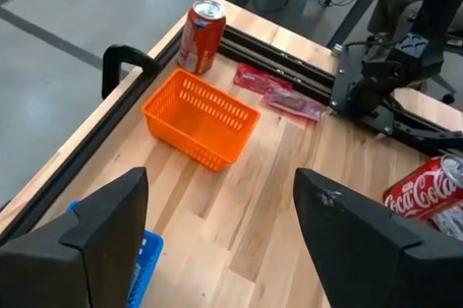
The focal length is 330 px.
**To aim at the blue basket at <153, 241>, where should the TCP go, across and up or down?
a: 5.7 cm to the right; 19.0 cm up b: 5.7 cm to the left; 19.0 cm down c: 5.7 cm to the right; 19.0 cm down d: 5.7 cm to the left; 19.0 cm up**
b

**Along the approach direction, how far is the orange basket at <199, 120> past the fingertips?
a: 42.5 cm b: 71.5 cm**
a

**Would the hand remain short of the blue basket at <153, 241> following a 40 cm forward move along its axis?
a: Yes b: No**
b

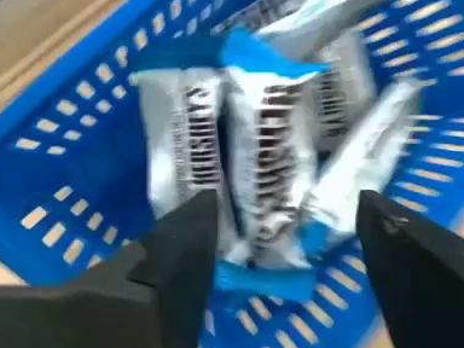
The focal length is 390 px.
**To aim at the blue basket at <40, 186>, where should the TCP go, across and up or down?
a: 7.4 cm to the left; 0.3 cm up b: 7.4 cm to the right; 0.3 cm up**
a

**Along the approach direction, how far is the blue basket at <40, 186> past the fingertips? [centimetres]**
0.7 cm

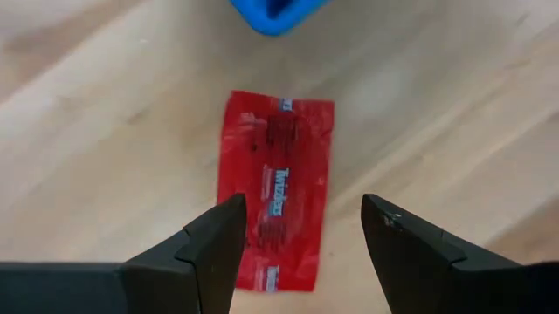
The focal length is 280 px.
**To aim at the red shiny candy packet at <276, 132>, where should the TCP go, across and up or down? [centimetres]**
1.3 cm to the left; 1.6 cm up

**Along the approach direction, how far is the red shiny candy packet at <276, 132> past the fingertips?
a: 8.1 cm b: 5.6 cm**
b

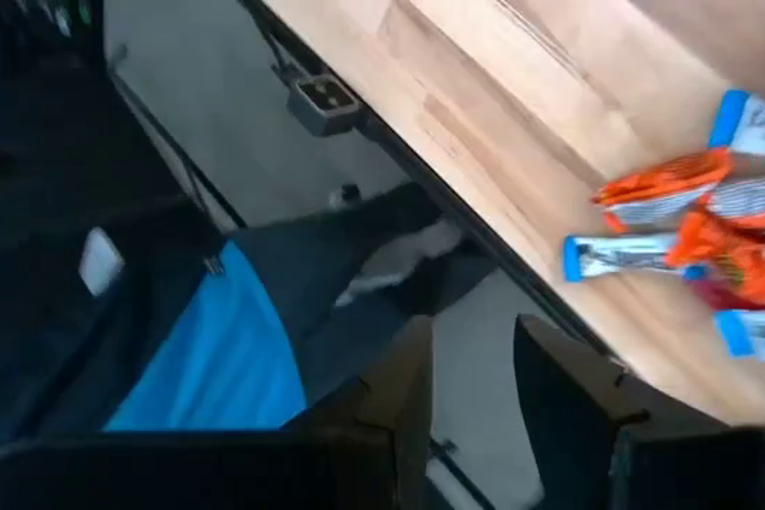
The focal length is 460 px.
**Along the approach direction, how far is the orange candy wrapper at <755, 264> past the fingertips?
a: 14.8 cm b: 10.3 cm**
a

